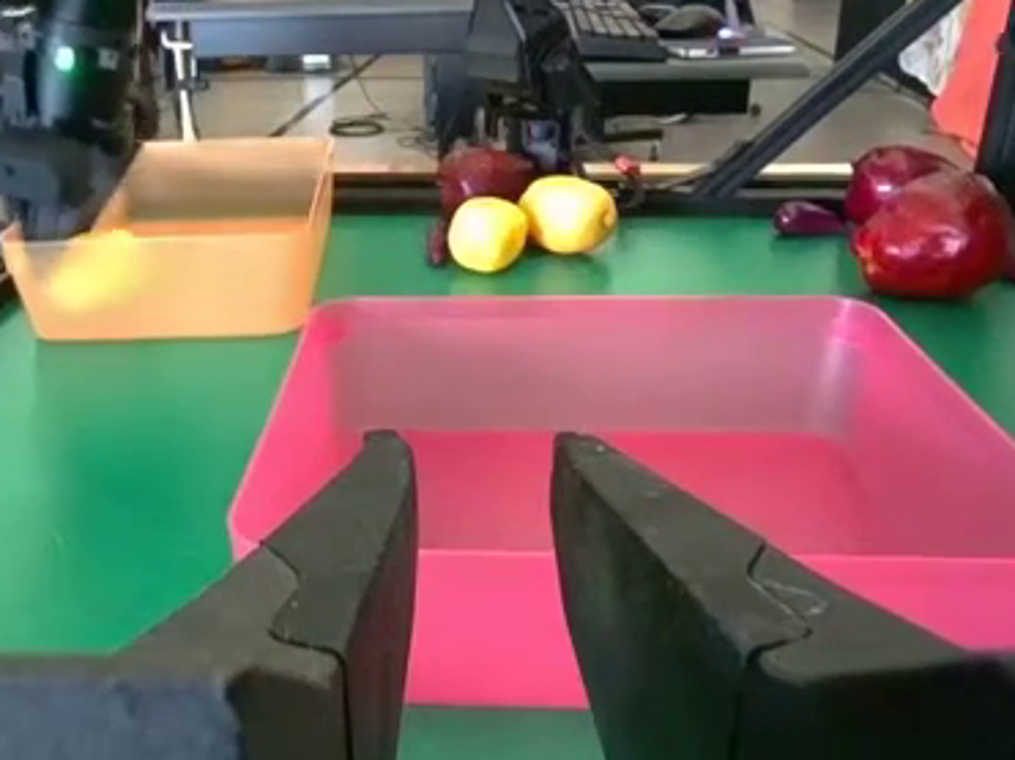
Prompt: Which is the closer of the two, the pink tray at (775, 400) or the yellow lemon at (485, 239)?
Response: The pink tray, by the look of it.

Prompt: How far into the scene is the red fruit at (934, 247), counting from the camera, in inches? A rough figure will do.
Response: Somewhere near 22 in.

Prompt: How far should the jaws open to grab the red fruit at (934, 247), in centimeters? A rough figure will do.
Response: 10 cm

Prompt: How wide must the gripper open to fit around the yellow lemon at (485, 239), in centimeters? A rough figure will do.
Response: Approximately 5 cm.

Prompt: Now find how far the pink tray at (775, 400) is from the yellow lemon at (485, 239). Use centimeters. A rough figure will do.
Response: Just about 25 cm.

